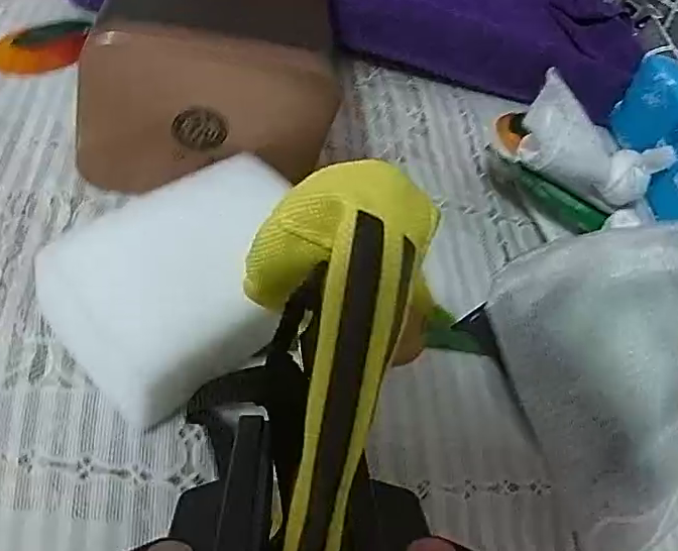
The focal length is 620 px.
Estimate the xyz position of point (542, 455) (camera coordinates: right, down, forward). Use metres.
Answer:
(0.068, 0.059, 0.193)

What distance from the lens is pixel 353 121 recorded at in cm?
27.1

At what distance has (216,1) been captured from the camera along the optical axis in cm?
18.4

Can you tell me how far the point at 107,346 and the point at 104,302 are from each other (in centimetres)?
1.1

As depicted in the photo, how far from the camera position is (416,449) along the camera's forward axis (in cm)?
18.1

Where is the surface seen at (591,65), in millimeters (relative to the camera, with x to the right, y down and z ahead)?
(145, -118, 317)

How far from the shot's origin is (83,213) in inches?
7.67

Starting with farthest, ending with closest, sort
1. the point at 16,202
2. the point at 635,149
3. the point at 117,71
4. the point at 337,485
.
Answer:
1. the point at 635,149
2. the point at 16,202
3. the point at 117,71
4. the point at 337,485

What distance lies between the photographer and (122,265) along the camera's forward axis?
0.506 feet

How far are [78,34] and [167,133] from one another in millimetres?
112

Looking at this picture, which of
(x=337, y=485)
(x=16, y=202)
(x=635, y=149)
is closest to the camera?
(x=337, y=485)

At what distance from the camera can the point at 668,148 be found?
11.09 inches

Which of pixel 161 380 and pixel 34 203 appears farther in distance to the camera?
pixel 34 203

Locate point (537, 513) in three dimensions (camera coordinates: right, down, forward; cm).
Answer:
(6.4, 7.4, 17.9)

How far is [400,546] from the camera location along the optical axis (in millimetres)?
82

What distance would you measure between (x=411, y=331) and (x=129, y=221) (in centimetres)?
9.9

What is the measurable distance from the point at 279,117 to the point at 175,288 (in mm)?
66

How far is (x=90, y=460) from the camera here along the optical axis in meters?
0.147

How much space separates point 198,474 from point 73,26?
0.214 m

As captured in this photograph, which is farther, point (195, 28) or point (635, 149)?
point (635, 149)

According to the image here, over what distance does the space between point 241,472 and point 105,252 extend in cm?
8.3

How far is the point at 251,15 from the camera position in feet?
0.603
